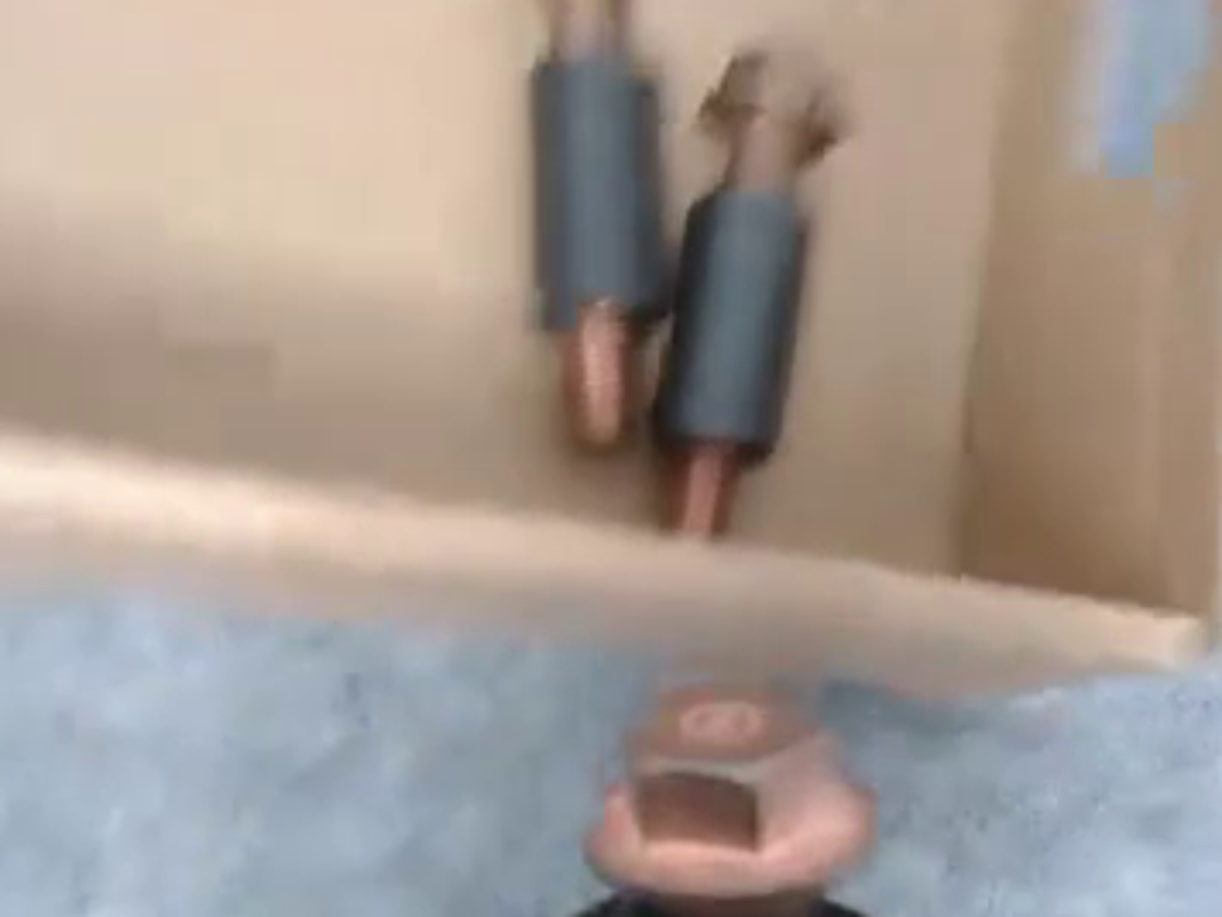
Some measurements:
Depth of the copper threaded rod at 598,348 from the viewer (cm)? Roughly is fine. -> 21cm
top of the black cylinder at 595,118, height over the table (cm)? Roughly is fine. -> 2cm
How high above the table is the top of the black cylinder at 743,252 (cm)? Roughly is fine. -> 2cm
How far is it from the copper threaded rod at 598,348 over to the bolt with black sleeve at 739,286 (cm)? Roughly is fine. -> 2cm
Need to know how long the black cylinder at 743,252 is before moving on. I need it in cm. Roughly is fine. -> 4cm
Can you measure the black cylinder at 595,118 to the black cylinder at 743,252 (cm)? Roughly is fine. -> 3cm
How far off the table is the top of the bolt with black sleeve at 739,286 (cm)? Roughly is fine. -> 2cm
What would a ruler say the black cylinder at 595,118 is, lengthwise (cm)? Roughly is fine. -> 3cm
